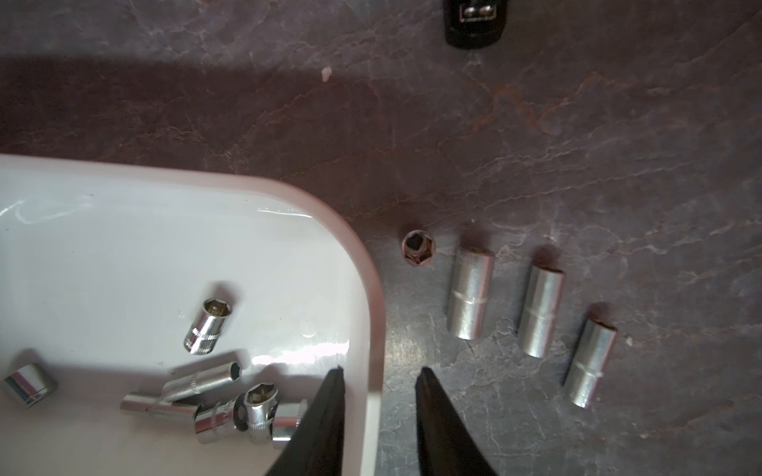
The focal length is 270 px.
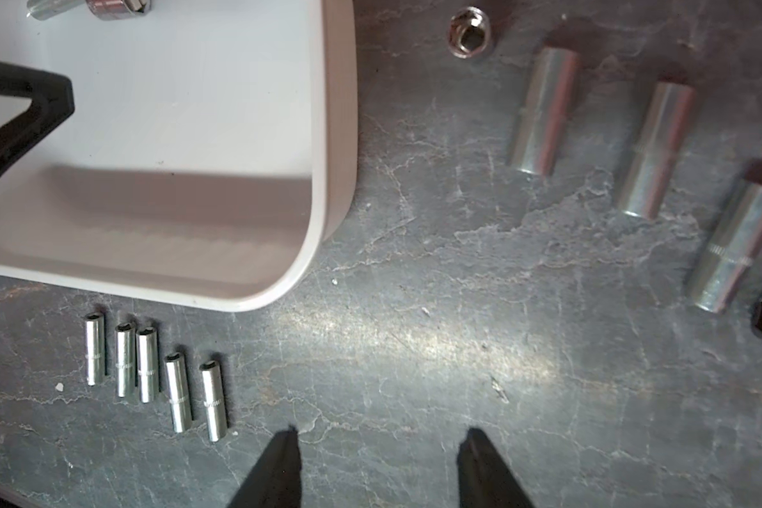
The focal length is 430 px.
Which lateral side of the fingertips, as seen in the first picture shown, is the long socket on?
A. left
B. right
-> B.
